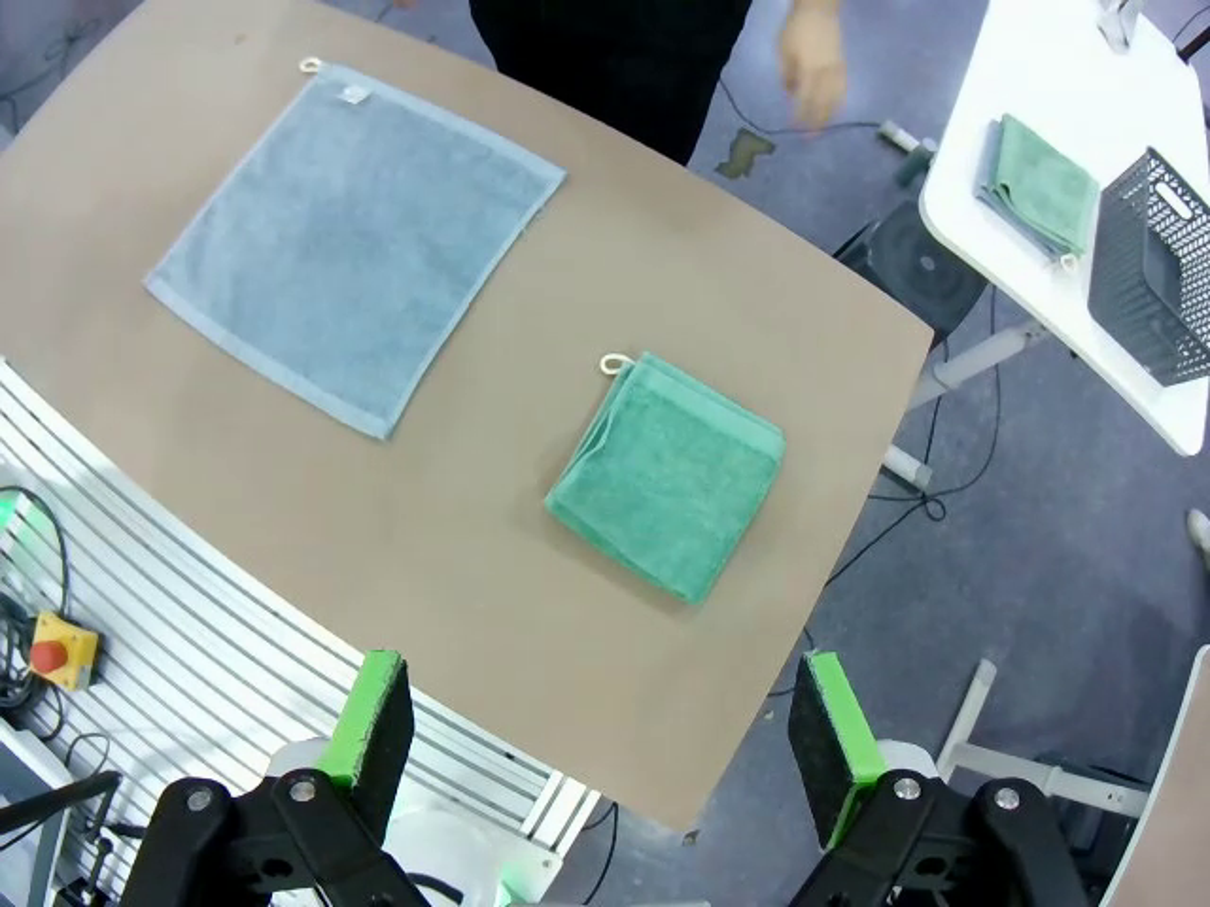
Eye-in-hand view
The real-world width of the mint green towel near 666,480 is close to 0.17 m.
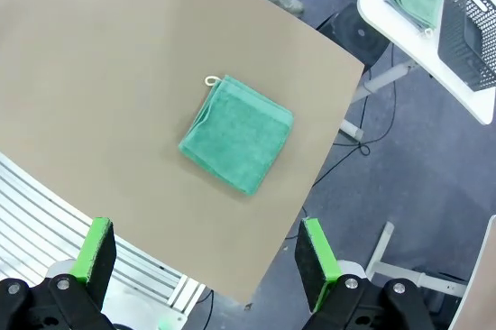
The real-world width of the green towel near 236,136 is close to 0.17 m.
